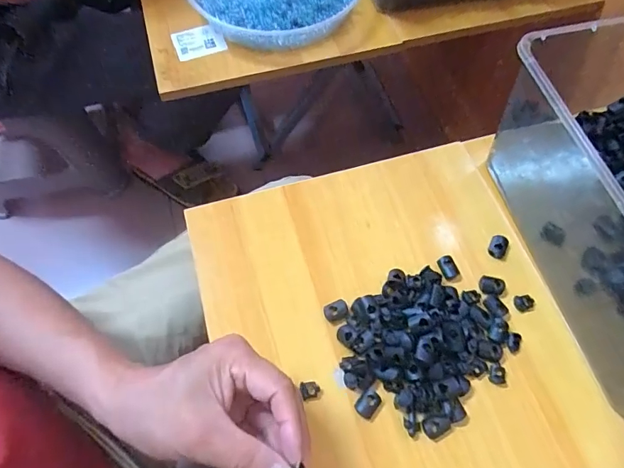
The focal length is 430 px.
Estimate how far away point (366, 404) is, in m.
0.336
